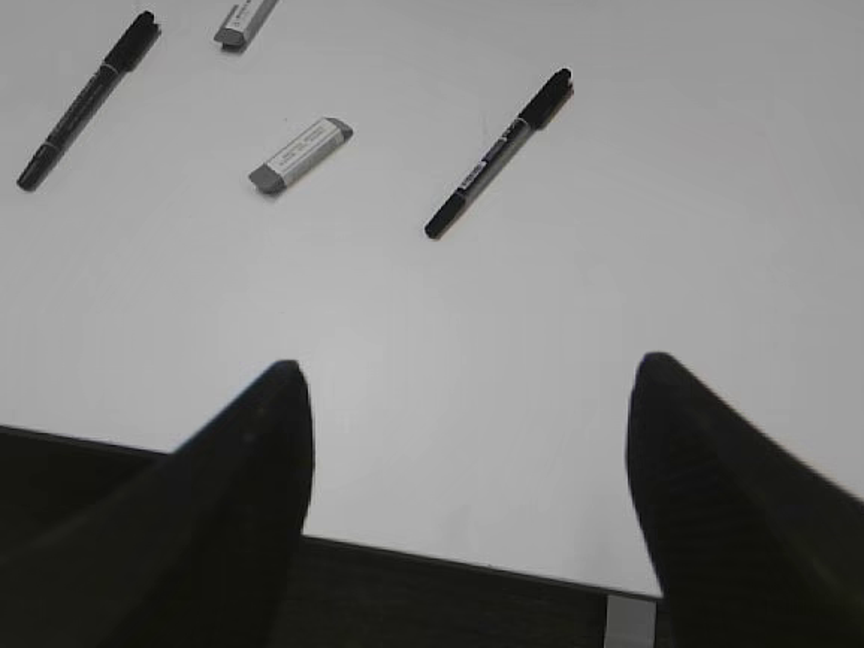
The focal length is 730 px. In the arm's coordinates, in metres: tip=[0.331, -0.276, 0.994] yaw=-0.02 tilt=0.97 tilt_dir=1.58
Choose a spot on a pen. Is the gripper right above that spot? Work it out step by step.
Pen: at (553, 94)
Going straight down, the gripper lands at: (490, 592)
Error right in the image ≈ 0.045 m
Error up in the image ≈ 0.264 m
Image right, in the arm's axes = (cos(yaw), sin(yaw)) = (cos(-0.02), sin(-0.02)) = (1.000, -0.020)
Image up, in the arm's axes = (-sin(yaw), cos(yaw)) = (0.020, 1.000)
Move = error right × image right + error up × image up = 0.045 × (1.000, -0.020) + 0.264 × (0.020, 1.000) = (0.050, 0.263) m
Goal = tip + move = (0.331, -0.276) + (0.050, 0.263) = (0.381, -0.013) m
Length of the move = √(0.050² + 0.263²) = 0.268 m
Lined up (within 0.02 m)? 0.268 ≥ 0.02, so no
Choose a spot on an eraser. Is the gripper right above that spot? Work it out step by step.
Eraser: at (244, 21)
Going straight down, the gripper lands at: (490, 592)
Error right in the image ≈ -0.144 m
Error up in the image ≈ 0.327 m
Image right, in the arm's axes = (cos(yaw), sin(yaw)) = (cos(-0.02), sin(-0.02)) = (1.000, -0.020)
Image up, in the arm's axes = (-sin(yaw), cos(yaw)) = (0.020, 1.000)
Move = error right × image right + error up × image up = -0.144 × (1.000, -0.020) + 0.327 × (0.020, 1.000) = (-0.137, 0.330) m
Goal = tip + move = (0.331, -0.276) + (-0.137, 0.330) = (0.194, 0.054) m
Length of the move = √((-0.137)² + 0.330²) = 0.357 m
Lined up (within 0.02 m)? 0.357 ≥ 0.02, so no
